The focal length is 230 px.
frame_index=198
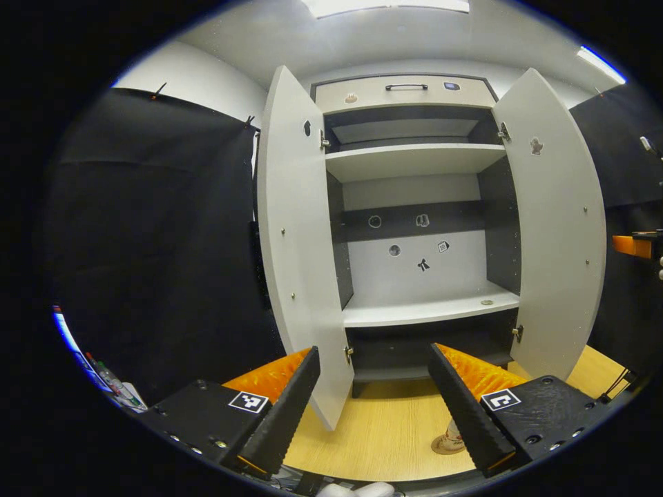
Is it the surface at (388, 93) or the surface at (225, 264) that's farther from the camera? Comparing the surface at (225, 264) and the surface at (388, 93), the more distant object is the surface at (225, 264).
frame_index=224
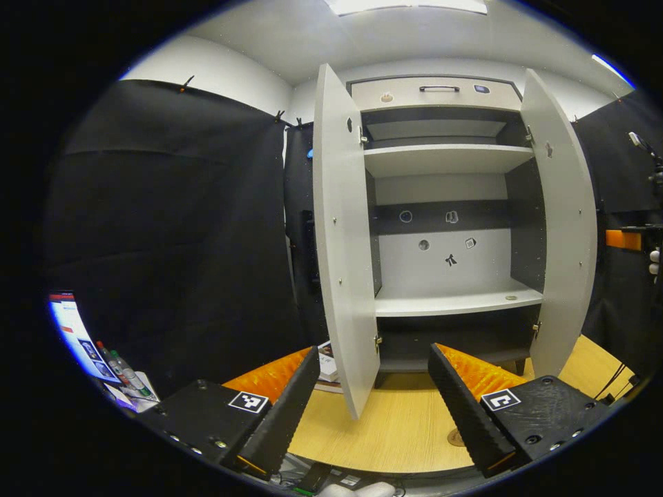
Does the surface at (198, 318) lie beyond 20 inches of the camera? yes
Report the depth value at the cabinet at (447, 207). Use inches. The distance between the lens and the cabinet at (447, 207) is 25.2 inches.
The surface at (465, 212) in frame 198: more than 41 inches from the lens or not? no
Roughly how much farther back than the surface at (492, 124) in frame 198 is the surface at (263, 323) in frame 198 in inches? Measured from the camera, the surface at (263, 323) in frame 198 sits behind the surface at (492, 124) in frame 198 by 22.4 inches.
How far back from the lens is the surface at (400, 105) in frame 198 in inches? The distance from the camera to the surface at (400, 105) in frame 198 is 17.0 inches.
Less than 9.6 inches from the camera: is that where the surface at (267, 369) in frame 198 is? yes
